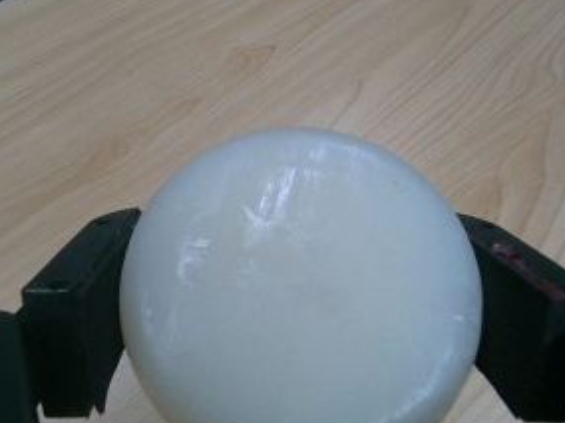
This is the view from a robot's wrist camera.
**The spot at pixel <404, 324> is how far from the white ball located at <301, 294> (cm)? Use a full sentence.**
Measured in 3D, the distance from the white ball located at <301, 294> to the spot at pixel <404, 324> is 1.7 cm.

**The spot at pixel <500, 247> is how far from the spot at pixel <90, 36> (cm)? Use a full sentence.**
Measured in 3D, the distance from the spot at pixel <90, 36> to the spot at pixel <500, 247> is 29.8 cm.

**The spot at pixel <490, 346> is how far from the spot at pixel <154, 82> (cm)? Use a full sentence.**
Measured in 3D, the distance from the spot at pixel <154, 82> to the spot at pixel <490, 346> is 24.8 cm.

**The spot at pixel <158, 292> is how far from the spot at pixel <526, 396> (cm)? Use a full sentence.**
Measured in 3D, the distance from the spot at pixel <526, 396> to the spot at pixel <158, 292> is 6.3 cm.

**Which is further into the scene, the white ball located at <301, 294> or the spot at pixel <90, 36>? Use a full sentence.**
In this photo, of the white ball located at <301, 294> and the spot at pixel <90, 36>, the more distant one is the spot at pixel <90, 36>.

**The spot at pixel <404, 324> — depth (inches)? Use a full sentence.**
In this image, the depth of the spot at pixel <404, 324> is roughly 2.8 in.

